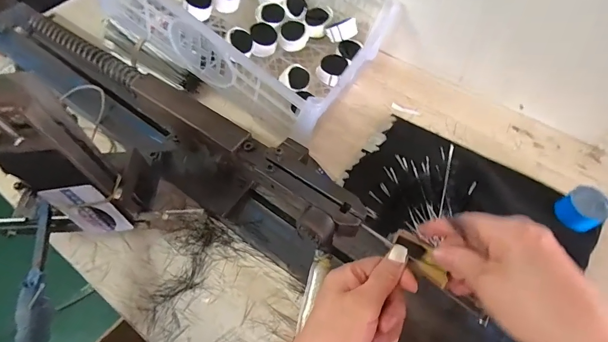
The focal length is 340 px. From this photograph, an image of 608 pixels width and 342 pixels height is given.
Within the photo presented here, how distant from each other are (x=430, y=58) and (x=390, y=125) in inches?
6.11

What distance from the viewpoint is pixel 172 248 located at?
46.3 centimetres

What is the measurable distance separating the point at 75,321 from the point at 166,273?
3.103 feet

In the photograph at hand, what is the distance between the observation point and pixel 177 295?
43.2cm

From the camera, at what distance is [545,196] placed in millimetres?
477

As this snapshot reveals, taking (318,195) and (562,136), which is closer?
(318,195)

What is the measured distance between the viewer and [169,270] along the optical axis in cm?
44.8

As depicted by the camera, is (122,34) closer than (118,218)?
No

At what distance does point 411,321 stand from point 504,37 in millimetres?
440

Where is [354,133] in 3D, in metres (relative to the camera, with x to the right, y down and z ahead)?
(0.080, -0.059, 0.546)

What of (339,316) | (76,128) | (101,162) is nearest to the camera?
(339,316)

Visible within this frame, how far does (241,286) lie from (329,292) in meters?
0.20

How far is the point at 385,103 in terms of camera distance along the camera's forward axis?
22.79 inches

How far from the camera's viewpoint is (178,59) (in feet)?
1.74

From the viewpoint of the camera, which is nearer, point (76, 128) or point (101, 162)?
point (76, 128)

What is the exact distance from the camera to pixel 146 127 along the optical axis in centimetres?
52.2

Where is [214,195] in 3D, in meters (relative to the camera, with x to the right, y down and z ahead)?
(-0.115, 0.032, 0.444)

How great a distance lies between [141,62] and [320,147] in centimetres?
31.4

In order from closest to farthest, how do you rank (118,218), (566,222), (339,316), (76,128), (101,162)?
(339,316) → (76,128) → (101,162) → (118,218) → (566,222)

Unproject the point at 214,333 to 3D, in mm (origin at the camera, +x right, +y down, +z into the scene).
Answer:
(-107, 194, 408)

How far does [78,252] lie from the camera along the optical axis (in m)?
0.46

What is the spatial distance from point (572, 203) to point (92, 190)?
22.13 inches

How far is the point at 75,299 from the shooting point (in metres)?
1.10
